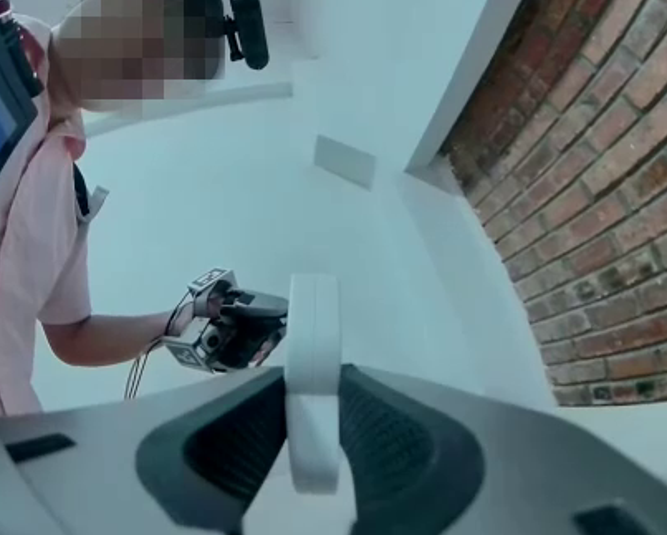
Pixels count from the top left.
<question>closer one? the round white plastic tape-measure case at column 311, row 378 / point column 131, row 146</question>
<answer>the round white plastic tape-measure case at column 311, row 378</answer>
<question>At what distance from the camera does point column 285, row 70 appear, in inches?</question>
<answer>40.0 inches</answer>
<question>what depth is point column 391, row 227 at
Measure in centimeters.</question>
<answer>77.2 centimeters</answer>
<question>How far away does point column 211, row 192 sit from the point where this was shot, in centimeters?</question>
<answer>77.2 centimeters</answer>
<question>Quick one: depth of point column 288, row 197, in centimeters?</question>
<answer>80.6 centimeters</answer>
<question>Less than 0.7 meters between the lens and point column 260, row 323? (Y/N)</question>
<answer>Y</answer>
